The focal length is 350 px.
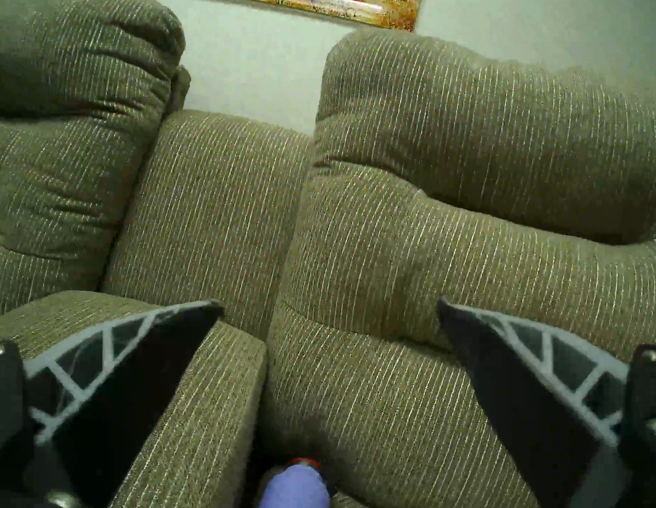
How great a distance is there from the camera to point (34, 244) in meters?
0.45

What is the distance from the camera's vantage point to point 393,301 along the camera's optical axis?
1.491 feet

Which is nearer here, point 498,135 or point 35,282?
point 498,135

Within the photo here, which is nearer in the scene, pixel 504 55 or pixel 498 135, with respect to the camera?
pixel 498 135

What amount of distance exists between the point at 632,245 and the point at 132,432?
54.8 cm

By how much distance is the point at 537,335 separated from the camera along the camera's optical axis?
7.9 cm

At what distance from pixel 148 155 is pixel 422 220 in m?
0.47

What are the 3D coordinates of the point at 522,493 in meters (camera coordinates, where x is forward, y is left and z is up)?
(0.349, -0.212, -0.268)

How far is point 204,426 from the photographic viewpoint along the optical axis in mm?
291

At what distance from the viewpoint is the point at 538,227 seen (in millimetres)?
448

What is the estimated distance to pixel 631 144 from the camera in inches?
14.50

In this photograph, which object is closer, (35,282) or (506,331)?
(506,331)

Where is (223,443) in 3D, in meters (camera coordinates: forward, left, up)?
(0.289, 0.087, -0.161)

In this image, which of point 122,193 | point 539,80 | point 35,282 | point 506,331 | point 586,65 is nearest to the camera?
point 506,331

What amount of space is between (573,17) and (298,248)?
985 millimetres

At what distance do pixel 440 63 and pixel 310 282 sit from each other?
0.36 metres

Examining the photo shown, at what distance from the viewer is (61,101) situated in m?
0.47

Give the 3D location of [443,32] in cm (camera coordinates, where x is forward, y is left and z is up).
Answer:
(79.9, -30.1, 56.3)

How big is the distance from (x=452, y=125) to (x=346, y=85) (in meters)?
0.18

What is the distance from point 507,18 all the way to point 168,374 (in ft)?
3.53

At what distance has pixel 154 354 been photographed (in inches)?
3.25

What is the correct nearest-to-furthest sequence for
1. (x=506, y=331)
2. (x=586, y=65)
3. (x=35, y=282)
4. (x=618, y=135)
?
(x=506, y=331)
(x=618, y=135)
(x=35, y=282)
(x=586, y=65)

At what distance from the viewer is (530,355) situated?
0.246 ft
